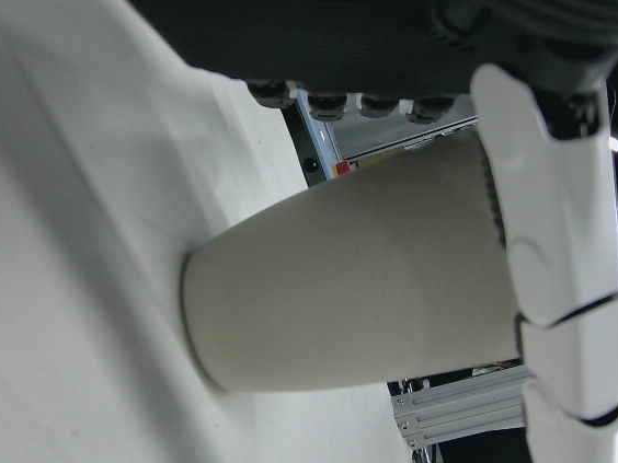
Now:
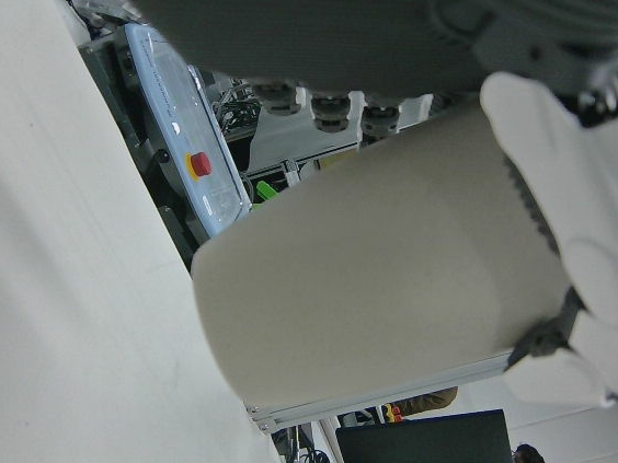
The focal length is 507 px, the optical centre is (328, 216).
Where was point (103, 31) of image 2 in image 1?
hidden
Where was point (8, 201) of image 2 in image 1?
hidden
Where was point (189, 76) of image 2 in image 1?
hidden
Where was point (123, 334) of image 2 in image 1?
hidden
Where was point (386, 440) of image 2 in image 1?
[494, 450]
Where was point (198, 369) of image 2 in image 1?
[370, 388]
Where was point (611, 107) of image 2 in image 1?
on the gripper
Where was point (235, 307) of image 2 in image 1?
out of view
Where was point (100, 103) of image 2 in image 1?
[279, 114]
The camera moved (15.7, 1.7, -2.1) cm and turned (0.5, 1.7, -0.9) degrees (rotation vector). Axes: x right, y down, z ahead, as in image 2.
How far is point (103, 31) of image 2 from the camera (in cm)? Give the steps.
Match in image 1: hidden, so can't triangulate
Depth ~ 68.2 cm
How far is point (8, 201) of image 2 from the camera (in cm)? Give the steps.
Match in image 1: hidden, so can't triangulate
Depth ~ 31.9 cm
